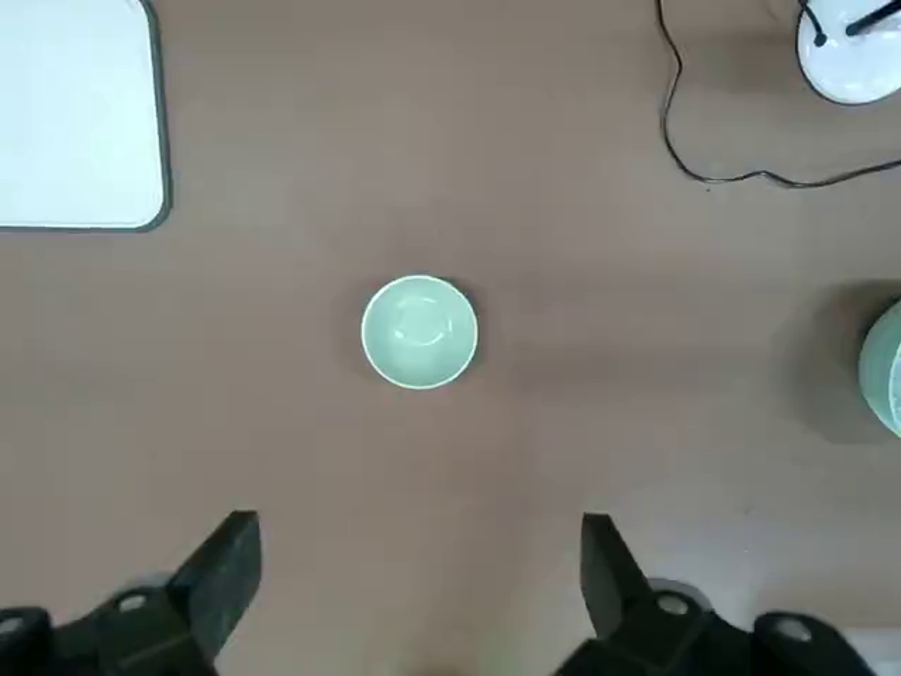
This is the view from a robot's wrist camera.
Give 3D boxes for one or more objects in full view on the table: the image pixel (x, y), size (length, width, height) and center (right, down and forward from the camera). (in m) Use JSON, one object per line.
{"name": "light green bowl", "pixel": [420, 331], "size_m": [0.119, 0.117, 0.042], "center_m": [-0.032, -0.010, 0.601]}

